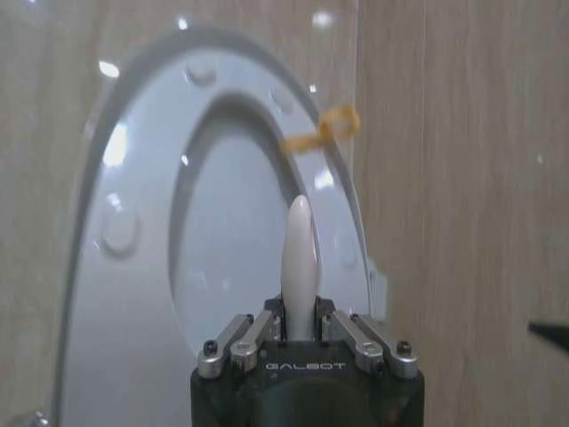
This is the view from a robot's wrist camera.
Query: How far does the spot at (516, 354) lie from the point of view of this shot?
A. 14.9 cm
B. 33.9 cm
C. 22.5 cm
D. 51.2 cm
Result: D
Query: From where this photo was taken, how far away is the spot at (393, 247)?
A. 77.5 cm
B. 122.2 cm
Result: A
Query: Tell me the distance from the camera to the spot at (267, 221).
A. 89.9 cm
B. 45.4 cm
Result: B
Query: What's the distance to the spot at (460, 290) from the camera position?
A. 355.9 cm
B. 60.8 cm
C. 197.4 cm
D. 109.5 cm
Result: B
